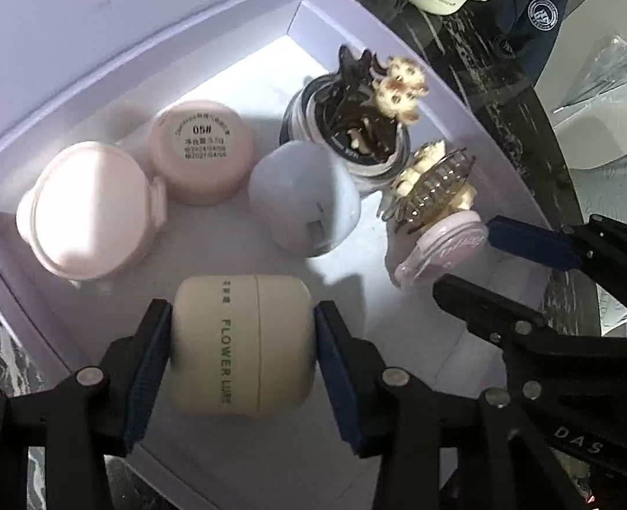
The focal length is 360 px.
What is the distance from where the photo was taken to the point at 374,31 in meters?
0.162

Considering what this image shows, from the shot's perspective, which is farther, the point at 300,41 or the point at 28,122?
the point at 300,41

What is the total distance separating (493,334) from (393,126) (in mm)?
91

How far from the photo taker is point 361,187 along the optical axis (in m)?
0.161

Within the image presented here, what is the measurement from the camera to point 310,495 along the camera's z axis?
0.152 metres

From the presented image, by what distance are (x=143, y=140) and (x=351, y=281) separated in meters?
0.123

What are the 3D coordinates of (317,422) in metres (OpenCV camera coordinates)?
(0.005, 0.081, 0.160)

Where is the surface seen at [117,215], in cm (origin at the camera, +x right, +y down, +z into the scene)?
(-7.5, -1.4, 12.2)

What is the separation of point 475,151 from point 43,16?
0.205 metres

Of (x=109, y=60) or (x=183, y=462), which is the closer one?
(x=109, y=60)

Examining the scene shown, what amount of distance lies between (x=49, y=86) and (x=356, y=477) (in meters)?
0.218

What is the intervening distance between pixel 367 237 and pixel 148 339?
0.127 m

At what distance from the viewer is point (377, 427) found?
0.232 ft

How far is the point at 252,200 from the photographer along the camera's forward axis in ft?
0.457

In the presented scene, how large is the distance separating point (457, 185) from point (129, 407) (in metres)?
0.162

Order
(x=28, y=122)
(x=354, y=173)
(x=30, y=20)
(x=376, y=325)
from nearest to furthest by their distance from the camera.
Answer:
(x=30, y=20), (x=28, y=122), (x=354, y=173), (x=376, y=325)

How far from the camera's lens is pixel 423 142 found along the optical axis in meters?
0.196

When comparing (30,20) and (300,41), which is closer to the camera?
(30,20)

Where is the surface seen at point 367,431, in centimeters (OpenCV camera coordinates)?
(1.3, 3.7, 6.9)

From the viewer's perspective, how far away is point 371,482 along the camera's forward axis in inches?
6.08

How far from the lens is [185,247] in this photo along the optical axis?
151 mm

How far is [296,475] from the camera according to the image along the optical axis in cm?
15.1

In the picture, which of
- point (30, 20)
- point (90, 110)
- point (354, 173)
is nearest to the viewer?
point (30, 20)
